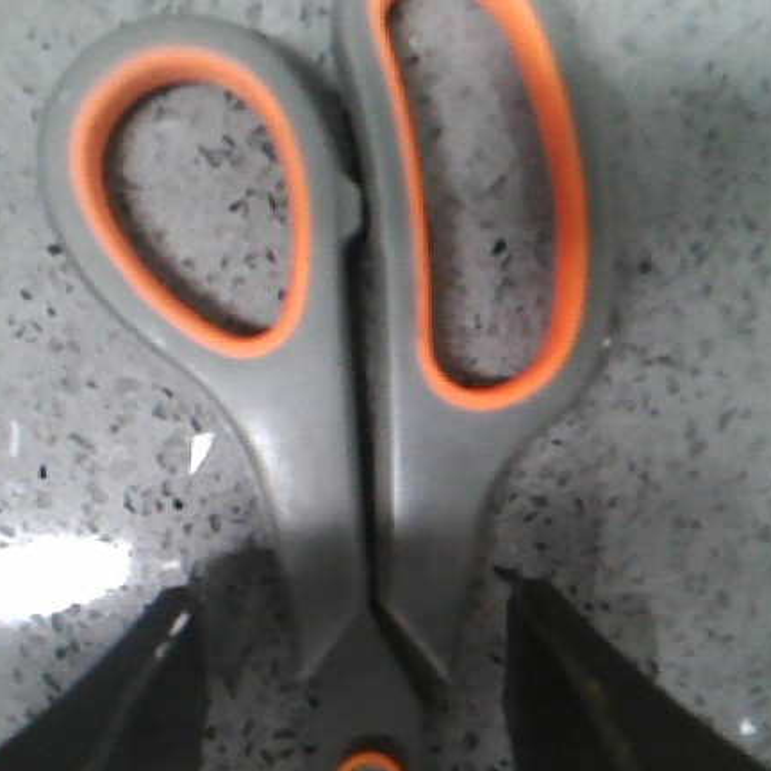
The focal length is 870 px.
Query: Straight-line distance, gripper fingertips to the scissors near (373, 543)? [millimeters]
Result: 16
